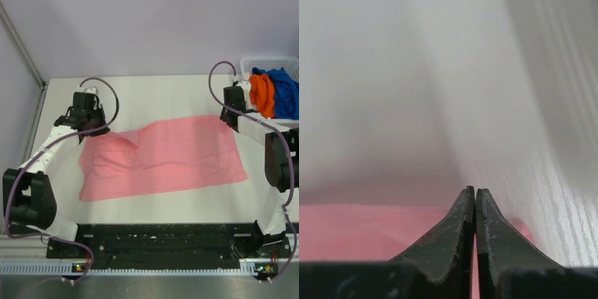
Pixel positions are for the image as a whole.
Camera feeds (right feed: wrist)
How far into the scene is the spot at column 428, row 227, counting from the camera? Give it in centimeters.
20.7 centimeters
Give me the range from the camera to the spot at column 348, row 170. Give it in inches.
8.4 inches
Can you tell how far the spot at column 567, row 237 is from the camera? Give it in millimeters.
197 millimeters
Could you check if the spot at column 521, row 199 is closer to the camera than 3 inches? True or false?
False
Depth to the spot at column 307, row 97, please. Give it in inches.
8.6 inches
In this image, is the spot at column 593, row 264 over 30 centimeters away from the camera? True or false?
False
